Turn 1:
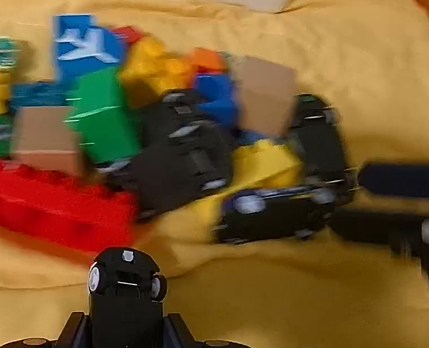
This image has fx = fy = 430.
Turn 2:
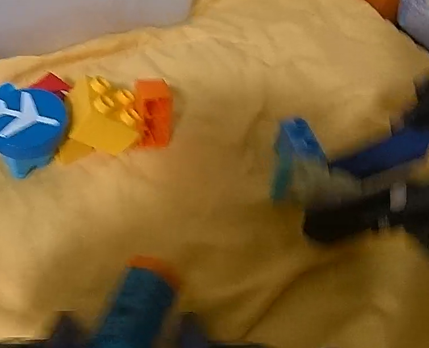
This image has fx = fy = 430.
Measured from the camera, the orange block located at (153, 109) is 200mm away.
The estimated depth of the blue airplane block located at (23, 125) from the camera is 170mm.
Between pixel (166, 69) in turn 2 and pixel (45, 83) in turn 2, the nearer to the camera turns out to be pixel (45, 83) in turn 2.
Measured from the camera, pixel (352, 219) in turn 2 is 138mm away.
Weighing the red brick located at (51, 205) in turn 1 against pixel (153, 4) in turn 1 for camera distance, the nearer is the red brick located at (51, 205) in turn 1.
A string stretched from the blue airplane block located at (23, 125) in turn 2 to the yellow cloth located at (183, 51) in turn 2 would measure 128mm.
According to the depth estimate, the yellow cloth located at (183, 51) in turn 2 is 265mm from the camera.
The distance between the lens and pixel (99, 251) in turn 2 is 161mm.
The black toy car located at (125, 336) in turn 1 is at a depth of 124mm.
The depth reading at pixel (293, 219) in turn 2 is 190mm.
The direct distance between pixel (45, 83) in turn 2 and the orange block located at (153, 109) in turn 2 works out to 60mm.
